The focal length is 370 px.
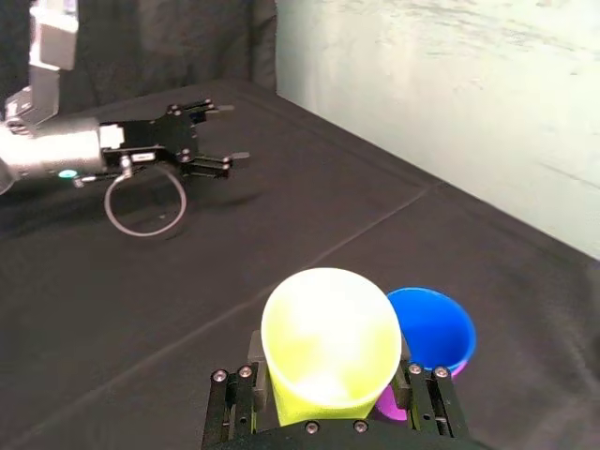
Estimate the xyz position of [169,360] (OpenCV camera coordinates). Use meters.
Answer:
(-0.117, 0.113, 0.320)

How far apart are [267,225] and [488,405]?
0.295 m

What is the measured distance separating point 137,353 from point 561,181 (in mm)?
720

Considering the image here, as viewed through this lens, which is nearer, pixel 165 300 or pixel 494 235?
pixel 165 300

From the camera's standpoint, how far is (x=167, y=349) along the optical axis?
329 mm

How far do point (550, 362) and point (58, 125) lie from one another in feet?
1.667

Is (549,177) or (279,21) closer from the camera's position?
(549,177)

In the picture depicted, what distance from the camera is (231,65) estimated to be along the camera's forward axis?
0.853 metres

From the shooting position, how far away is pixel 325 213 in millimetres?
480

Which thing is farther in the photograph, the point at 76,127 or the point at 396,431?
the point at 76,127

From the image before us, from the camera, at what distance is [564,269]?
40.6cm

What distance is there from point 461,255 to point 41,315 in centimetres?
44.2

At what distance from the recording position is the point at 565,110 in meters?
0.607

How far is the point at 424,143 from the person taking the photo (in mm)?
865

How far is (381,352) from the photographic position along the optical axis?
16.8cm

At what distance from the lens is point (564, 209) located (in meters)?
0.668

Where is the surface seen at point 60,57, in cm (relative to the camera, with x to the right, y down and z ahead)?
(-18.9, -13.5, 28.4)
